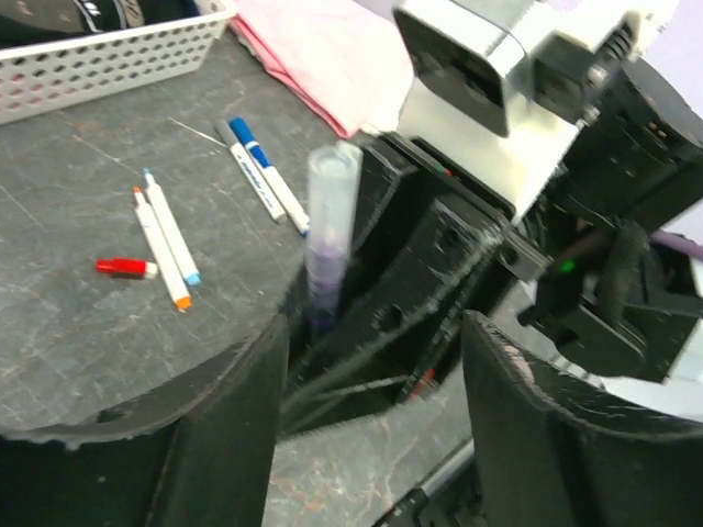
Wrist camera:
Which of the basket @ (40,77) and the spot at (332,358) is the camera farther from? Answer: the basket @ (40,77)
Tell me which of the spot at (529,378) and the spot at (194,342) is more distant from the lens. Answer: the spot at (194,342)
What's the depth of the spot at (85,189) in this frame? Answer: 38.6 cm
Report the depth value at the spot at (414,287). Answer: 15.2 cm
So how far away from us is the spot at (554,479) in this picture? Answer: 6.7 cm
